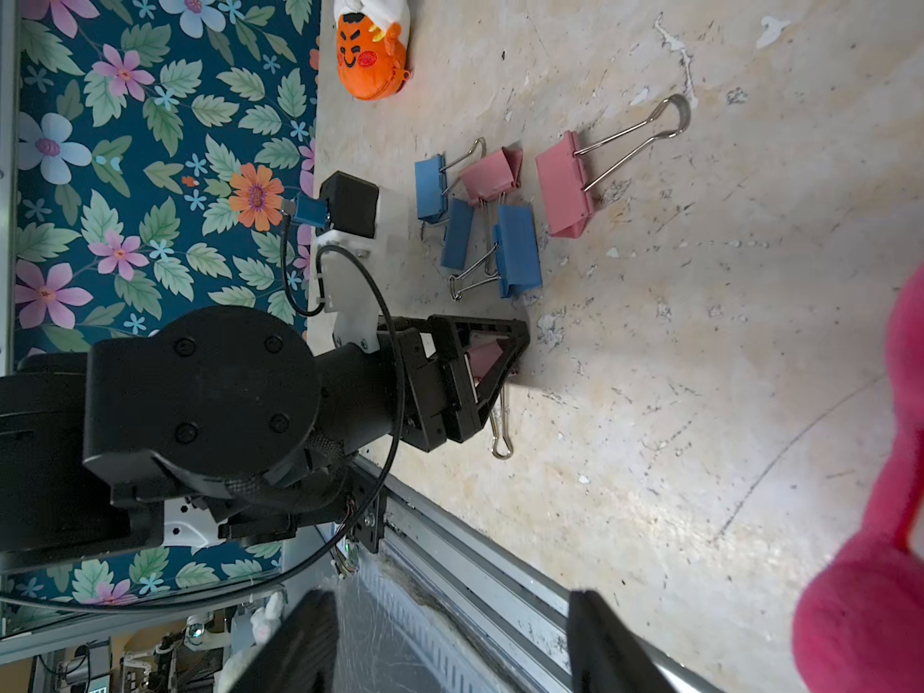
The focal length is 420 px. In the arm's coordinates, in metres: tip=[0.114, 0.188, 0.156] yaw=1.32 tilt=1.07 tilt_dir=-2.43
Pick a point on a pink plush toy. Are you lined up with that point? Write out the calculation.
Pink plush toy: pixel (913, 624)
Where the gripper would land if lowered straight down: (749, 514)
Gap right in the image ≈ 0.057 m
Gap up in the image ≈ -0.003 m
Image right, in the arm's axes = (cos(yaw), sin(yaw)) = (cos(1.32), sin(1.32)) = (0.248, 0.969)
Image up, in the arm's axes = (-sin(yaw), cos(yaw)) = (-0.969, 0.248)
Move = gap right × image right + gap up × image up = 0.057 × (0.248, 0.969) + (-0.003) × (-0.969, 0.248) = (0.017, 0.054) m
Goal = tip + move = (0.114, 0.188) + (0.017, 0.054) = (0.131, 0.242) m
Length of the move = √(0.017² + 0.054²) = 0.057 m
Lined up (within 0.02 m)? 0.057 ≥ 0.02, so no
